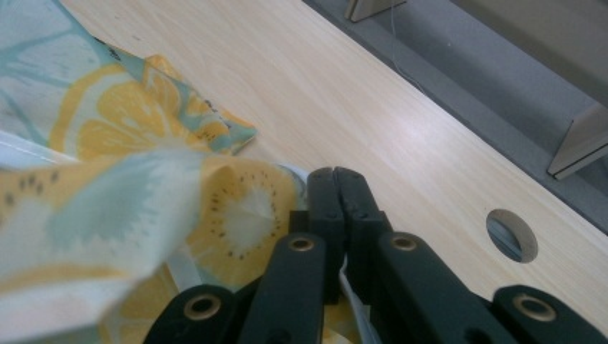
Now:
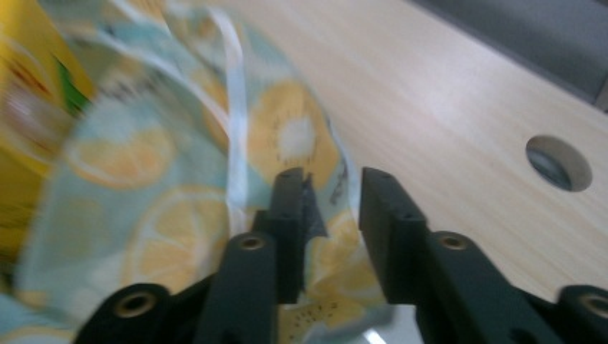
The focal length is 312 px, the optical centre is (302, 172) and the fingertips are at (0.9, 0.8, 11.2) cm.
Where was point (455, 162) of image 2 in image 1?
[426, 228]
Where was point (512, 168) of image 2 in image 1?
[474, 237]
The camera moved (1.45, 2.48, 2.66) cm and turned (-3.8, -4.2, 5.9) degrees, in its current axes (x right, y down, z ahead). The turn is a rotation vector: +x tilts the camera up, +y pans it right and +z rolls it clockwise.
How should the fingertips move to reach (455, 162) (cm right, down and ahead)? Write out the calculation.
Same point in image 1: (426, 228)
Lens distortion: small
Without the rotation = (426, 228) rotated by (3.8, 4.2, -5.9) degrees = (456, 194)
Shift in y = 194 - 162 = 32 px
Pixels from centre = 194 - 172 = 22 px
Depth = (focal length * move down - pixels from centre * move ahead) / shift = (312 * 2.48 - 22 * 2.66) / 32 = (773.76 - 58.52) / 32 = 715.24 / 32 = 22.4 cm
Right of the camera = (x - centre x) * depth / focal length = (455 - 302) * 22.4 / 312 = 11.0 cm
Down from the camera = (y - centre y) * depth / focal length = (162 - 172) * 22.4 / 312 = -0.7 cm
Offset = (right, down, depth) - fingertips = (11.0, -0.7, 22.4) - (0.9, 0.8, 11.2) = (10.1, -1.5, 11.2) cm
Between the fingers? no
